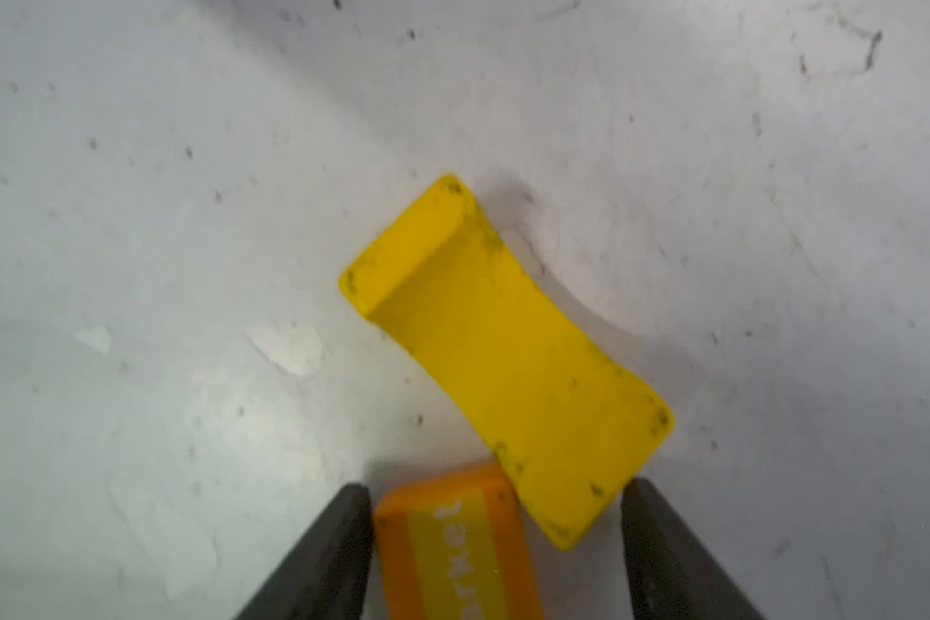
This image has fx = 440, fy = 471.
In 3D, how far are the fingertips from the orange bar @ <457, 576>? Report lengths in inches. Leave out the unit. 0.5
